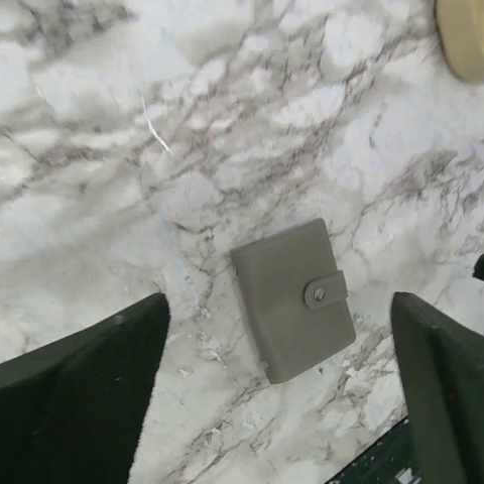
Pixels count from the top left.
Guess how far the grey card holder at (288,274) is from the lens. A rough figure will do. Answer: roughly 32 centimeters
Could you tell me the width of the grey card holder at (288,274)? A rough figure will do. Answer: roughly 8 centimeters
